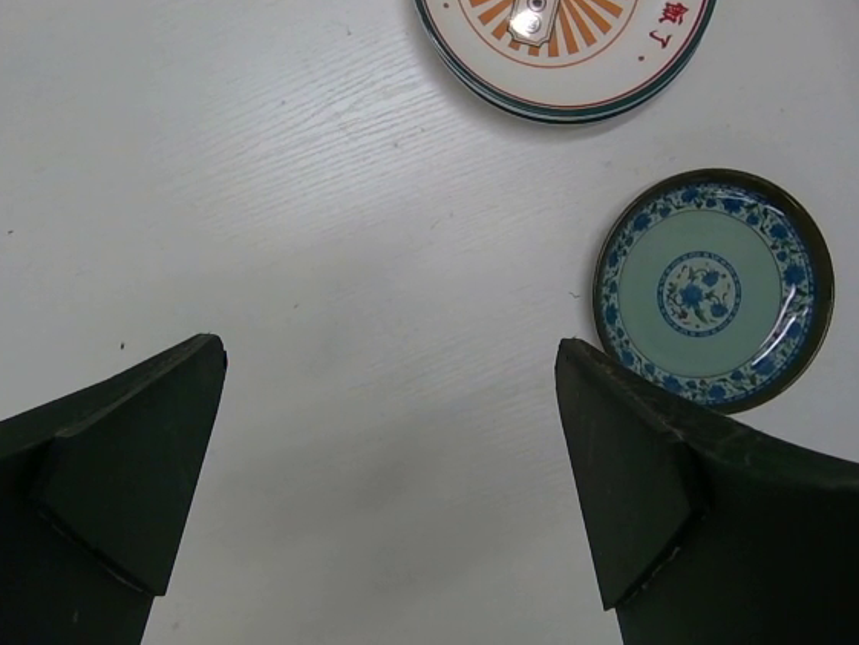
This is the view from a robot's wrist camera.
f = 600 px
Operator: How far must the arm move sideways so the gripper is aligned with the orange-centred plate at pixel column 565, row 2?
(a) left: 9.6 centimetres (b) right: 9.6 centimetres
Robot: (b)
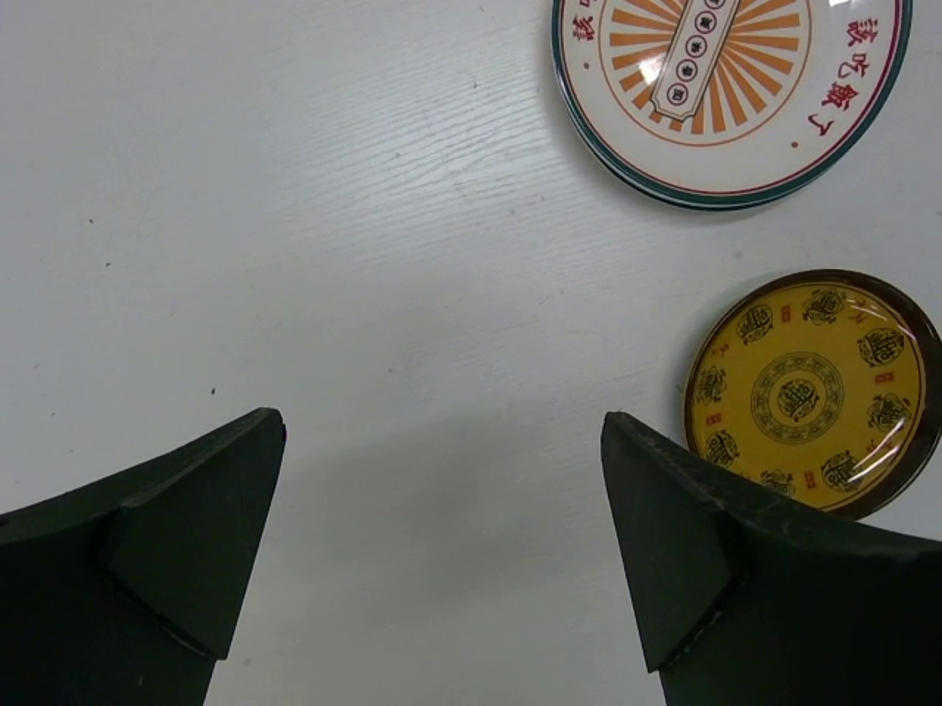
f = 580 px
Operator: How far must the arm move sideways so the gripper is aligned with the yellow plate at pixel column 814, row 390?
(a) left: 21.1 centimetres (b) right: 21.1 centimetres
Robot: (b)
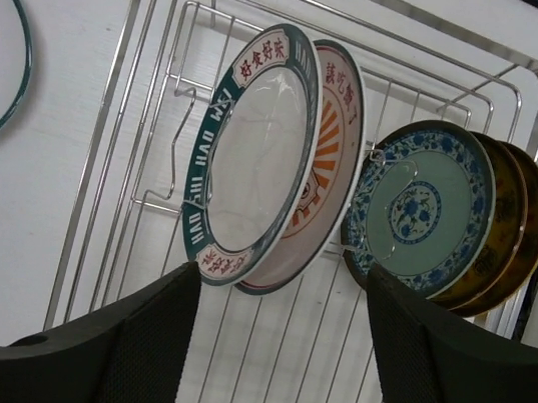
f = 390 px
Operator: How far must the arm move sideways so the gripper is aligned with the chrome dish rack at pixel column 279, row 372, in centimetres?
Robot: Left: 1.4 centimetres
